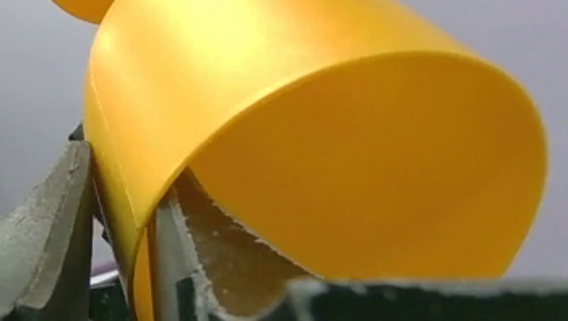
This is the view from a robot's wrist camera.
Compute the depth of pixel <403, 187> in camera coordinates. Measure in cm. -> About 16.6 centimeters
Compare the depth of pixel <349, 310> and pixel <101, 167>; which is closer to the camera? -> Pixel <349, 310>
In this picture, how far from the camera is pixel <101, 107>? Measure in cm. -> About 13.3 centimeters
i need the depth for pixel <154, 77>
Measure in cm. -> About 12.2 centimeters
How far back from the lens is pixel <458, 117>? Measure in cm. -> About 15.0 centimeters
Please verify whether the lens is less than 40 centimeters from pixel <43, 119>. Reply YES or NO. -> NO
Straight-line distance, pixel <154, 77> to pixel <349, 310>? Measure in cm. -> About 9.2 centimeters
